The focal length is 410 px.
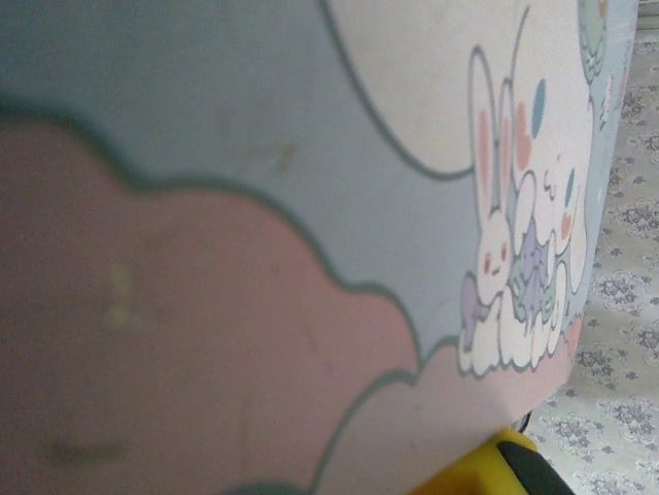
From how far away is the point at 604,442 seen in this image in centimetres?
55.1

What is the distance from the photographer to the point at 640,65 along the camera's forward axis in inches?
24.72

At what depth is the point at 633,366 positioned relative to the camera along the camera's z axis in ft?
1.813

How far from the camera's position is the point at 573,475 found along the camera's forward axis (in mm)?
561

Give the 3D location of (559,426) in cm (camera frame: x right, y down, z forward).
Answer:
(34.0, 26.1, 58.4)

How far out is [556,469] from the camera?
1.879 feet

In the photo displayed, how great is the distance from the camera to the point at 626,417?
21.50 inches

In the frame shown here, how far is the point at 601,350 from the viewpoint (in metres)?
0.575

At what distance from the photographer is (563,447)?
0.576 m

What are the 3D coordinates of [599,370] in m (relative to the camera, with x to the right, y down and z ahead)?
(0.390, 0.176, 0.572)

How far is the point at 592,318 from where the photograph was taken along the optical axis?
0.589 meters
